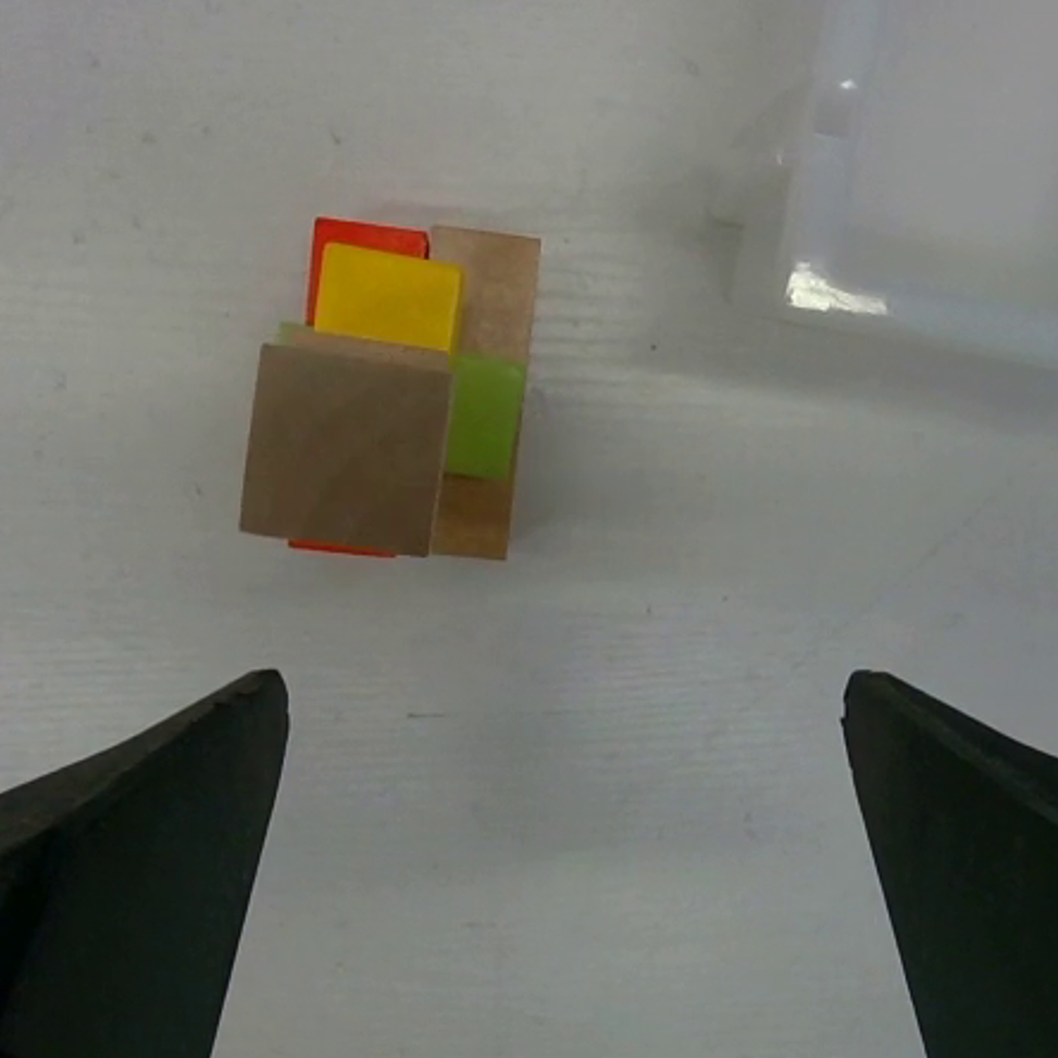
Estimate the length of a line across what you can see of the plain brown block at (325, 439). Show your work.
Physical span ≈ 2.5 cm
Edge pixels: (250, 430), (442, 454)
Span in the image = √((442 − 250)² + (454 − 430)²) = 193 px
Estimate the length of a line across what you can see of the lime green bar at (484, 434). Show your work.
Physical span ≈ 2.5 cm
Edge pixels: (481, 478), (490, 359)
Span in the image = √((490 − 481)² + (478 − 359)²) = 119 px
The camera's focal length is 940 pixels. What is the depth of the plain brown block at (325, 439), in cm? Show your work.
Distance = focal length × physical span / span in the image = 940 × 2.5 / 193 = 12.2 cm
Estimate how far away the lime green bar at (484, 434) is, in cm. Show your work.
Distance = focal length × physical span / span in the image = 940 × 2.5 / 119 = 19.7 cm
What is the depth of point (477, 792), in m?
0.257
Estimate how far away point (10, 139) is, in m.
0.219
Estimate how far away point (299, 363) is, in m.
0.121
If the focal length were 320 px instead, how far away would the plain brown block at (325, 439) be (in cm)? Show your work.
Distance = focal length × physical span / span in the image = 320 × 2.5 / 193 = 4.1 cm
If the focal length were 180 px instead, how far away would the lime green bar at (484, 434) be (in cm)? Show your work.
Distance = focal length × physical span / span in the image = 180 × 2.5 / 119 = 3.8 cm
